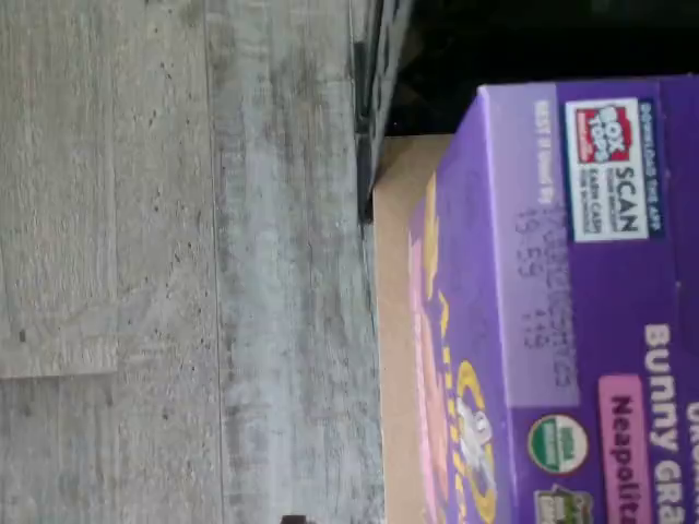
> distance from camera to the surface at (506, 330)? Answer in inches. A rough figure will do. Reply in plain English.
The surface at (506, 330) is at a depth of 5 inches.
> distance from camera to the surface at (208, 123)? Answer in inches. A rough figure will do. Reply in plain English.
The surface at (208, 123) has a depth from the camera of 15 inches.
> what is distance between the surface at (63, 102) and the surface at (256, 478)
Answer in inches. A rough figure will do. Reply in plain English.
As the crow flies, the surface at (63, 102) to the surface at (256, 478) is 10 inches.
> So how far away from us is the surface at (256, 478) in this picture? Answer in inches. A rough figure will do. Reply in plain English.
Seen from the camera, the surface at (256, 478) lies at a depth of 15 inches.
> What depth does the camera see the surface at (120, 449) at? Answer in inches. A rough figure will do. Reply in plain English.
The camera sees the surface at (120, 449) at a depth of 15 inches.
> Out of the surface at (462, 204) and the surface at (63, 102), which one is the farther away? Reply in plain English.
When the surface at (462, 204) and the surface at (63, 102) are compared by camera distance, the farther is the surface at (63, 102).
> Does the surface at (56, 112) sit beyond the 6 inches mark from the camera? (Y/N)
Y
